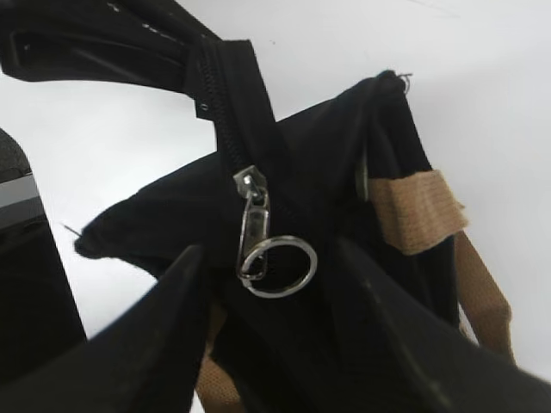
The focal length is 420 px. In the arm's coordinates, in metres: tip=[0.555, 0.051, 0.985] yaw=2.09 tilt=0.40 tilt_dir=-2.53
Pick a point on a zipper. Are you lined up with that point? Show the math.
Zipper: at (258, 237)
Going straight down, the gripper lands at: (274, 263)
Gap right in the image ~ -0.005 m
Gap up in the image ~ 0.011 m
Image right, in the arm's axes = (cos(yaw), sin(yaw)) = (cos(2.09), sin(2.09)) = (-0.496, 0.868)
Image up, in the arm's axes = (-sin(yaw), cos(yaw)) = (-0.868, -0.496)
Move = gap right * image right + gap up * image up = -0.005 * (-0.496, 0.868) + 0.011 * (-0.868, -0.496) = (-0.007, -0.010) m
New position = tip + move = (0.555, 0.051) + (-0.007, -0.010) = (0.548, 0.041) m
Length of the move = sqrt((-0.007)**2 + (-0.010)**2) = 0.012 m
Lined up (within 0.02 m)? 0.012 < 0.02, so yes
